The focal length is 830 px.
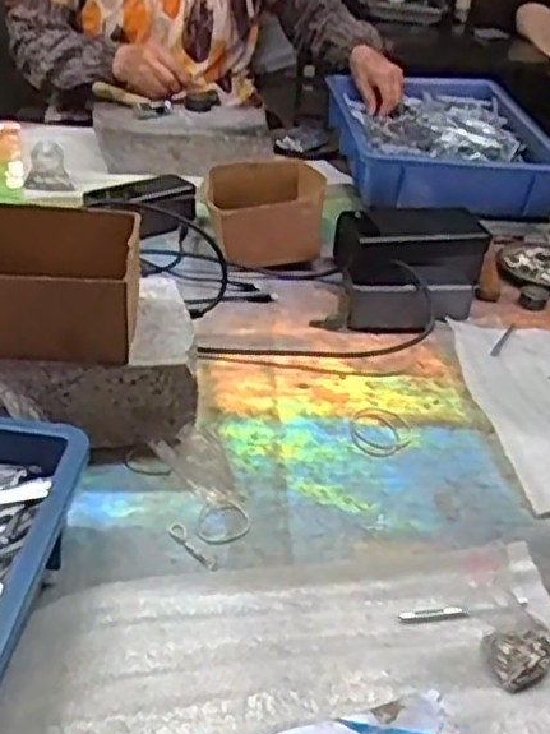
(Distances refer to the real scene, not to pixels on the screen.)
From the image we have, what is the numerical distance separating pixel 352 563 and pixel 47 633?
20.8cm

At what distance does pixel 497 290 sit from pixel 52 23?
82.3 centimetres

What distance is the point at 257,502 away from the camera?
611 millimetres

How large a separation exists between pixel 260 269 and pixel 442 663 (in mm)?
498

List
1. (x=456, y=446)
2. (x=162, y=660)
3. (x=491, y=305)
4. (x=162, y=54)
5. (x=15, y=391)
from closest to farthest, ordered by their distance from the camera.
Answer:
1. (x=162, y=660)
2. (x=15, y=391)
3. (x=456, y=446)
4. (x=491, y=305)
5. (x=162, y=54)

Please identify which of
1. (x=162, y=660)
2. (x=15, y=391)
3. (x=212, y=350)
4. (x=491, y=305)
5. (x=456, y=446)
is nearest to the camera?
(x=162, y=660)

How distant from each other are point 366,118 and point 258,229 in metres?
0.50

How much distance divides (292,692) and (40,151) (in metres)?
0.79

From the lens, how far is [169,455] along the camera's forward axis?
632mm

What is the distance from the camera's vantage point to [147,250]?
0.91 meters

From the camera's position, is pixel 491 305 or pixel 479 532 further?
pixel 491 305

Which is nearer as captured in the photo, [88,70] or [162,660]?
[162,660]

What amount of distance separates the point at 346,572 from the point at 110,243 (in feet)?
1.03

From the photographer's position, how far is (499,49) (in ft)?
6.57

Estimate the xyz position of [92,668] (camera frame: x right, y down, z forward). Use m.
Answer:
(-0.104, 0.172, 0.465)

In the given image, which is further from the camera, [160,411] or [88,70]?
[88,70]

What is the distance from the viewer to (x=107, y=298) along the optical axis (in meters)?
0.58

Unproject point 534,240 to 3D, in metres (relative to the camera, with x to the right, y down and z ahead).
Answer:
(0.314, -0.153, 1.012)

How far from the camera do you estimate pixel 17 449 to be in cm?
55.6

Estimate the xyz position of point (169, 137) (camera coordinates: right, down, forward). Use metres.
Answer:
(-0.134, -0.289, 1.069)

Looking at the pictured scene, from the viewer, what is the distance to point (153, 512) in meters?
0.60

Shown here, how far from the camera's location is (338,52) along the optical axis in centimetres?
133.0

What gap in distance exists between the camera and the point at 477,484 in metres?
0.65
